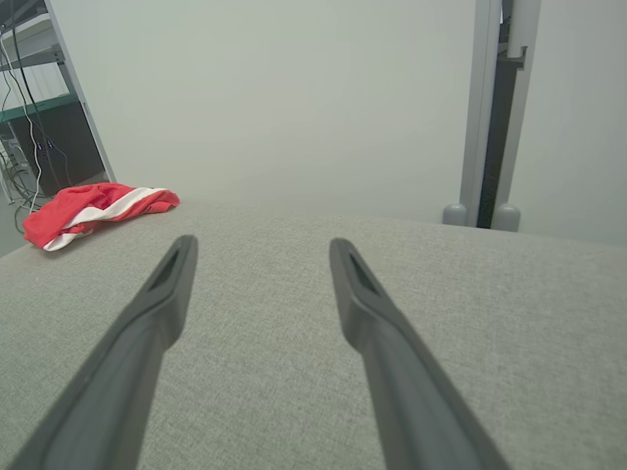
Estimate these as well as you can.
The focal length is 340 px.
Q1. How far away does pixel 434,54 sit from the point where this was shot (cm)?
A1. 57.3 cm

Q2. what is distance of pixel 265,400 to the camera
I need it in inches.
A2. 7.4 in

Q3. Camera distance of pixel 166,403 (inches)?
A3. 7.4 in

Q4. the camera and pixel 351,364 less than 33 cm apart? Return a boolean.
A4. true

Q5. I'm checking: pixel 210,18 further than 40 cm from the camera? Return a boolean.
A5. true

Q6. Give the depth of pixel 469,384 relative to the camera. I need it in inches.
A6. 7.4 in

